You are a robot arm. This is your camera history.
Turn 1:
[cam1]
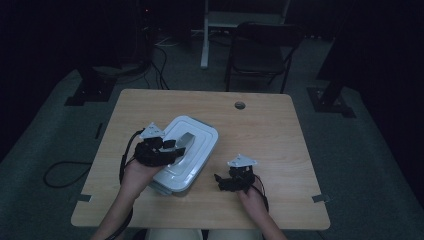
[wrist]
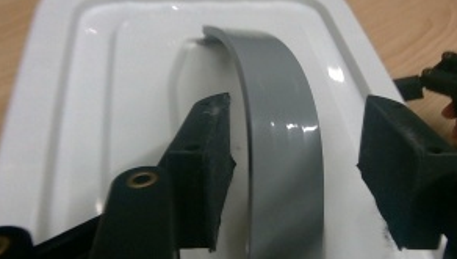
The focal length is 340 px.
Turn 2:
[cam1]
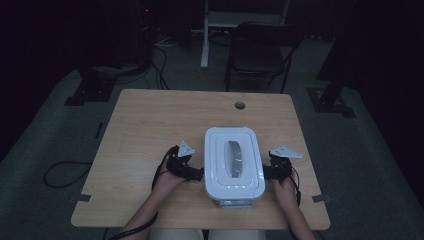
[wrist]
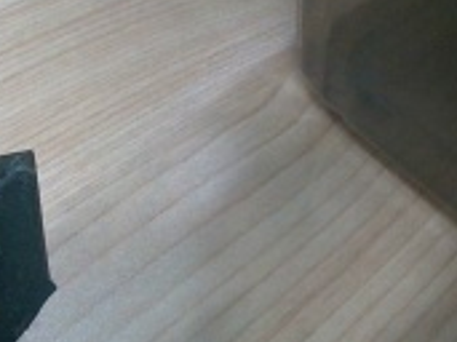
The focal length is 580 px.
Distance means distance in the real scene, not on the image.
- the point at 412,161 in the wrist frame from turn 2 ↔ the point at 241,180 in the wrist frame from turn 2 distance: 5 centimeters
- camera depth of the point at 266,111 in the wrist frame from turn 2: 16 centimeters
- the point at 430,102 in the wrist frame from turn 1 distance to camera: 34 centimeters
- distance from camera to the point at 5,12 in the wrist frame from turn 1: 36 centimeters
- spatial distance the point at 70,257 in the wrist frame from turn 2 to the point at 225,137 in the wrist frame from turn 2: 5 centimeters
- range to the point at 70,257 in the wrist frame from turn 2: 14 centimeters
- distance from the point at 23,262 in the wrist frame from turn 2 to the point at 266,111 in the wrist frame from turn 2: 9 centimeters
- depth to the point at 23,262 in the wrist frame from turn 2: 9 centimeters
